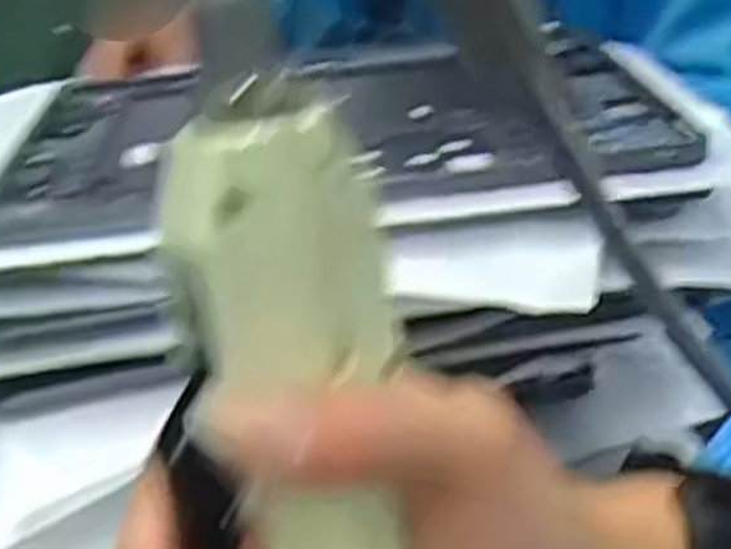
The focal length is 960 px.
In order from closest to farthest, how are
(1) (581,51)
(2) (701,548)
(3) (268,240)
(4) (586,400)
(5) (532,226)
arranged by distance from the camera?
(3) (268,240) → (2) (701,548) → (5) (532,226) → (4) (586,400) → (1) (581,51)

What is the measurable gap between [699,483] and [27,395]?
0.21 m

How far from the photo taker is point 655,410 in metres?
0.37

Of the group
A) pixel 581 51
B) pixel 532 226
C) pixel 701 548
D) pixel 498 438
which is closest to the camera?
pixel 498 438

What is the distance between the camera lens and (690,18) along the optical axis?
20.72 inches

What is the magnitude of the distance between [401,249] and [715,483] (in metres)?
0.12

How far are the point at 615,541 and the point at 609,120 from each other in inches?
7.76

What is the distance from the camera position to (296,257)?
6.74 inches

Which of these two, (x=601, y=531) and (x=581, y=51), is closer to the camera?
(x=601, y=531)

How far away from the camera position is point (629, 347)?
0.36 metres

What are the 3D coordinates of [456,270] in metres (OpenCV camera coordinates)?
(0.030, -0.001, 0.315)

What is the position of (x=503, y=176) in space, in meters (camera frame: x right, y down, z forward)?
(0.047, -0.033, 0.329)

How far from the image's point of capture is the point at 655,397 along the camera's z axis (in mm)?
367

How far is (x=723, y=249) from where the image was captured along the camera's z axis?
1.074 ft

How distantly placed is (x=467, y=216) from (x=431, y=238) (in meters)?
0.01

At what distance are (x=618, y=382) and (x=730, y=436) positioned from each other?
99mm

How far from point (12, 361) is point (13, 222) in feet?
0.17

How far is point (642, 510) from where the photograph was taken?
224mm

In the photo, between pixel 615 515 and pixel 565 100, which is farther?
pixel 565 100

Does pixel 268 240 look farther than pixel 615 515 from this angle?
No

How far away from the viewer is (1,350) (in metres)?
0.31

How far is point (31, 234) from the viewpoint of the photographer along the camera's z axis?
1.065 feet

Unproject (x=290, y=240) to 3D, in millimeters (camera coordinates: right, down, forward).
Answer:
(-13, -6, 170)
